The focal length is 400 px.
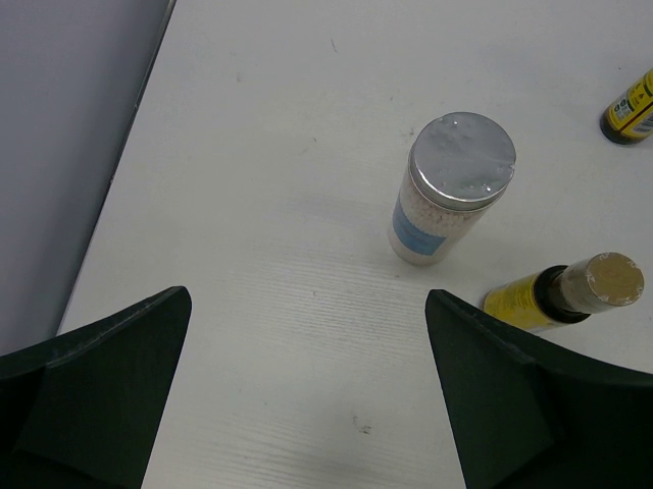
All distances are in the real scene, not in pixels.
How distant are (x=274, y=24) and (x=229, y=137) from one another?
145 millimetres

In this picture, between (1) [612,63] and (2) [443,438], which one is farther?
(1) [612,63]

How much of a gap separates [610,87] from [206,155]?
0.41 meters

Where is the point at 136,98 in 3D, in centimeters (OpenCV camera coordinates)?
(-21.2, -17.5, 45.2)

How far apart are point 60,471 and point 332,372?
0.27 m

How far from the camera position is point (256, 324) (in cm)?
34.7

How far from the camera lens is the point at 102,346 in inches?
3.61

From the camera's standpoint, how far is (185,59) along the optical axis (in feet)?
1.41

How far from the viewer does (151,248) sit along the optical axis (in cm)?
37.3

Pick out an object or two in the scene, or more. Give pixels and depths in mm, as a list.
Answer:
- tan cap (566, 290): 211 mm

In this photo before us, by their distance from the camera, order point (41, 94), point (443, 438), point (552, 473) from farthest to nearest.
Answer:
point (41, 94) → point (443, 438) → point (552, 473)

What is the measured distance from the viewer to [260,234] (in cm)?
36.9

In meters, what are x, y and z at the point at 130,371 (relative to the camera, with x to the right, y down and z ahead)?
(-0.051, 0.032, 0.104)

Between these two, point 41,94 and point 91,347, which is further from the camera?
point 41,94

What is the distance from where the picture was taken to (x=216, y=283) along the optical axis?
360mm

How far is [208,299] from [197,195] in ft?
0.34

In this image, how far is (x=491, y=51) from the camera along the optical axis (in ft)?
1.34

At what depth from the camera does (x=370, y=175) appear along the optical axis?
1.243ft
